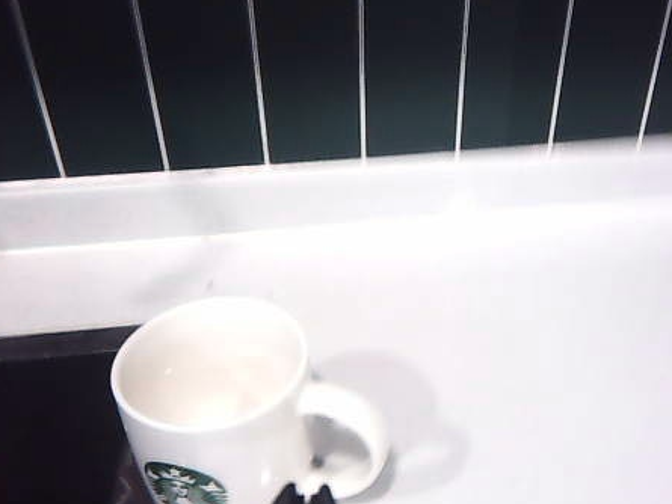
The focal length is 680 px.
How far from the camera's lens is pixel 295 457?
318 millimetres

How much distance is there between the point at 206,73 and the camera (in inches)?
20.04

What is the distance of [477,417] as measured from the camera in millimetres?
392

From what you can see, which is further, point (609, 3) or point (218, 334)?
point (609, 3)

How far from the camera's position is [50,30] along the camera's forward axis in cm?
48.2

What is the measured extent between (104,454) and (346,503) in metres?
0.222

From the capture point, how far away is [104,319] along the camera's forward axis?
1.590 feet

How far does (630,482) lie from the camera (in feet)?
1.145

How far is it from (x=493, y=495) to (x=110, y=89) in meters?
0.378

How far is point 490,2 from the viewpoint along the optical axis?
0.503 m

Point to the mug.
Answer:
(212, 420)

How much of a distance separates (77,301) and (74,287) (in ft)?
0.055

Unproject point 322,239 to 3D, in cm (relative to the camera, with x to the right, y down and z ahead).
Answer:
(-1.1, -1.0, 55.7)

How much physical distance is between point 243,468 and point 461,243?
0.297 m

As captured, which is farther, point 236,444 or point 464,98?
point 464,98

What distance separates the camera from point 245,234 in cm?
56.5

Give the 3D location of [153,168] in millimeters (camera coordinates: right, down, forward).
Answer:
(-142, -65, 546)

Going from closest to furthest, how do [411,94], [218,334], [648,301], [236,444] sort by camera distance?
[236,444] < [218,334] < [648,301] < [411,94]
